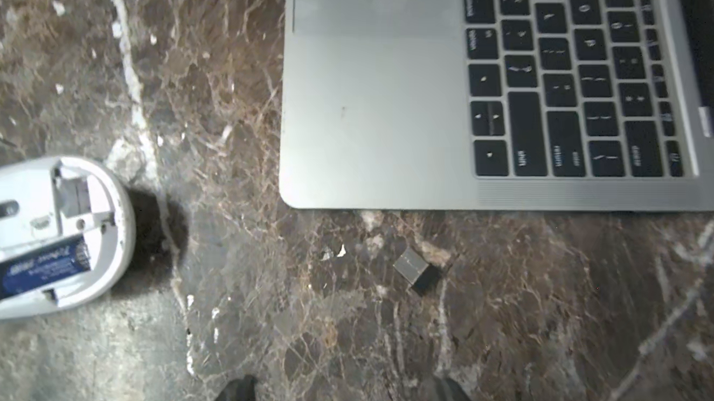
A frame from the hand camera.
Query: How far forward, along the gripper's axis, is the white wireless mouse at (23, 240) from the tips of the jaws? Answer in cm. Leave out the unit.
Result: 6
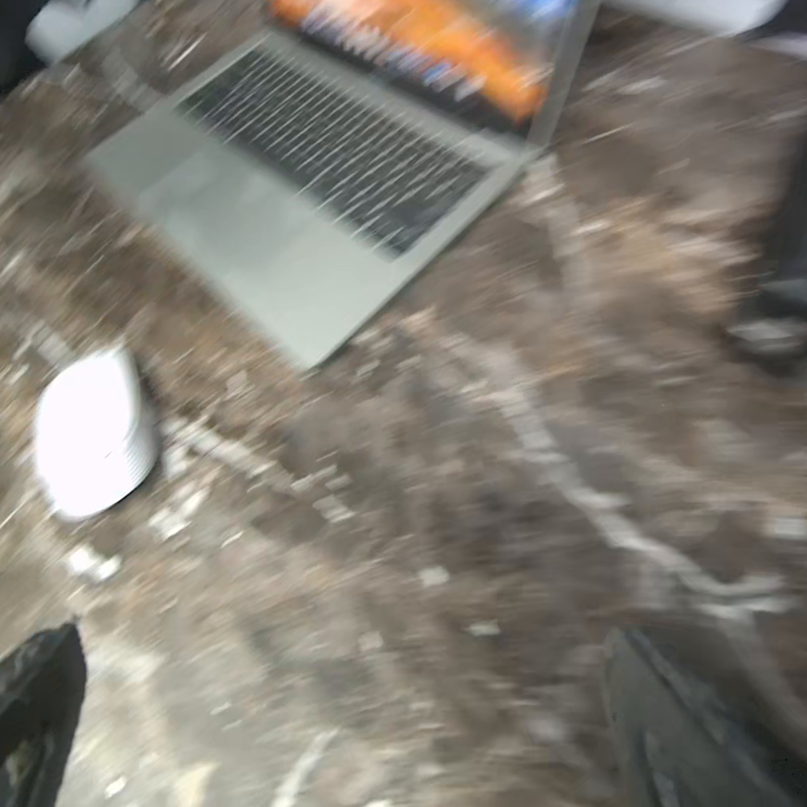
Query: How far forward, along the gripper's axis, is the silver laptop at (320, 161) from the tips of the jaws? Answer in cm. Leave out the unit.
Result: 36
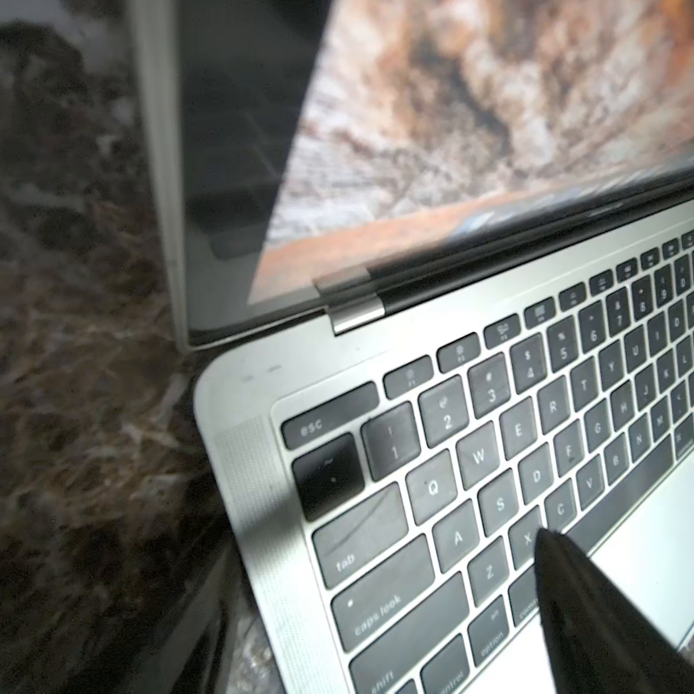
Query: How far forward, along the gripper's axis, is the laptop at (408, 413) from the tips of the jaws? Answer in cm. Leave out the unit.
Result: 3
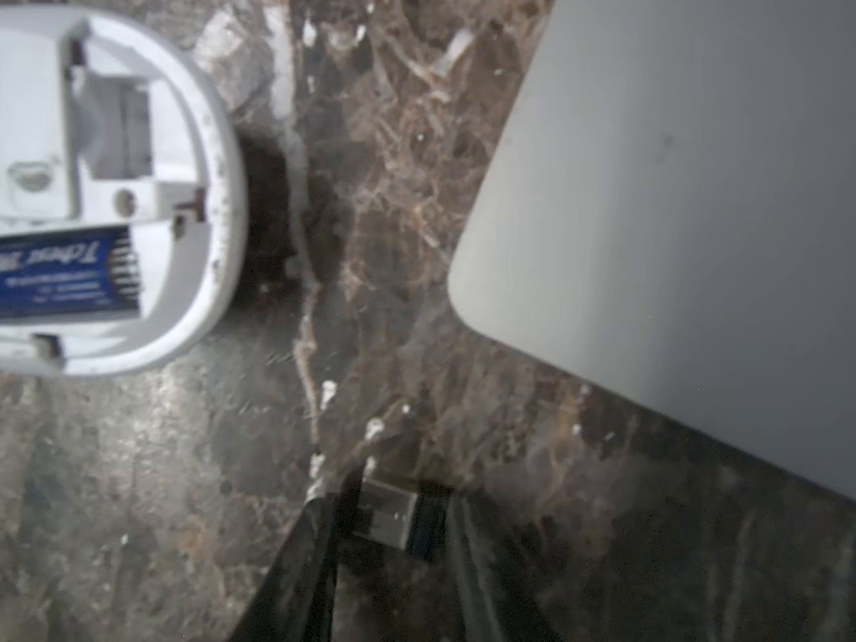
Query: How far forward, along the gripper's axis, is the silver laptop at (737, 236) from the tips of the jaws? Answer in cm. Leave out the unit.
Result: 2
